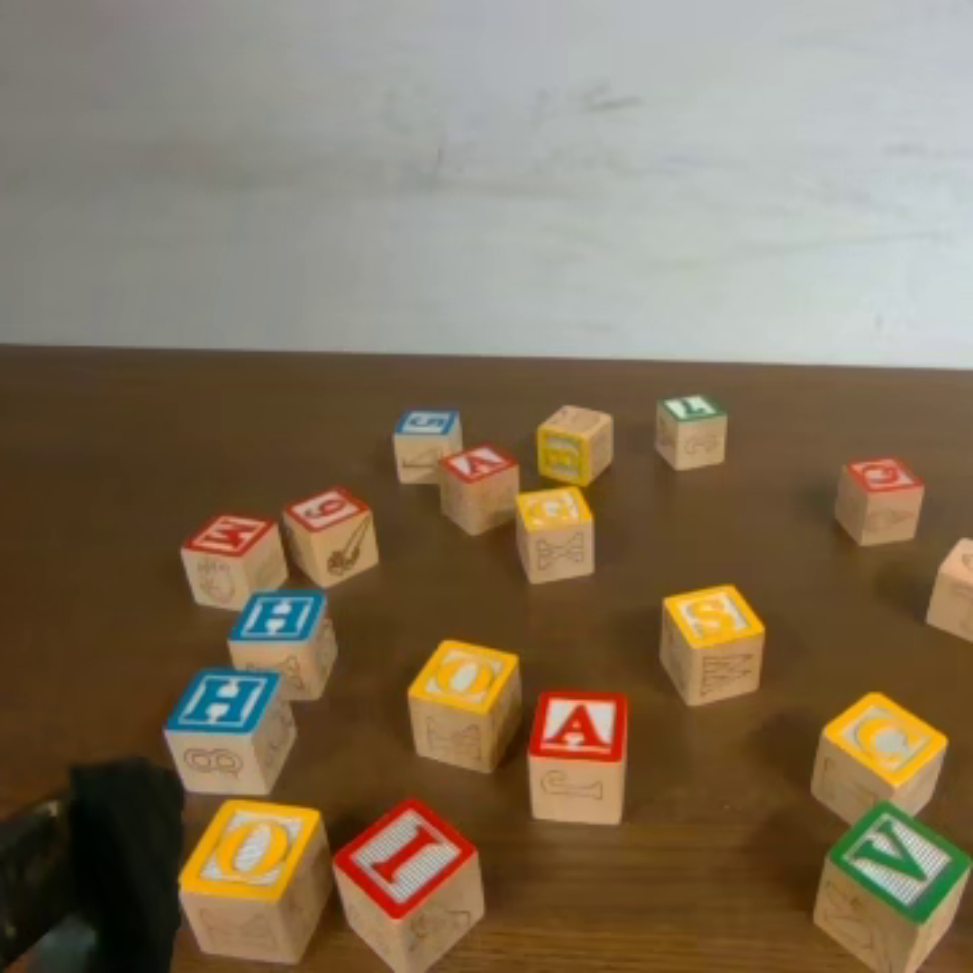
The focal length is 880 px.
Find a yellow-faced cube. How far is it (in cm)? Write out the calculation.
Position in the image: (463, 693)
Opposite edges: (449, 763), (477, 647)
Size in pixels = √((477 − 449)² + (763 − 647)²) = 119 px
Physical size ≈ 4.1 cm
Distance = focal length × physical size ÷ size in pixels = 880 × 4.1 ÷ 119 = 30.3 cm
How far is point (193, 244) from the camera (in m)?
0.600
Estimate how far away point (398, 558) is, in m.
0.419
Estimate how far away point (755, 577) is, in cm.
40.7
